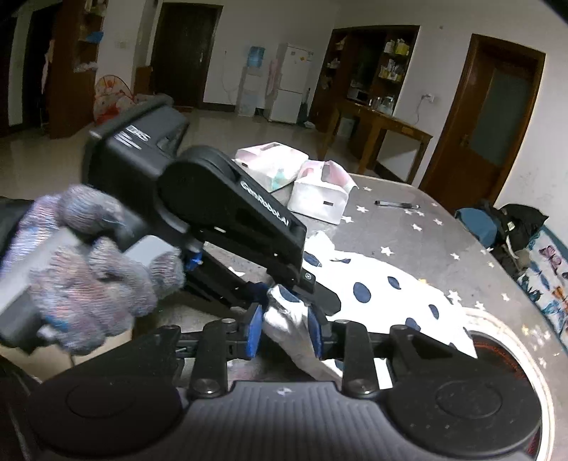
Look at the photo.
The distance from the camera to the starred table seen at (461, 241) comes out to 51.2 cm.
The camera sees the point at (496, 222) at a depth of 115.9 cm.
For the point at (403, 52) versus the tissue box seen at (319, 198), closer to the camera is the tissue box seen at (319, 198).
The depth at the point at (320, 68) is 386.3 cm.
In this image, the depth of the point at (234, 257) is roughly 30.0 cm.
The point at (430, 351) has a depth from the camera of 7.0 cm.
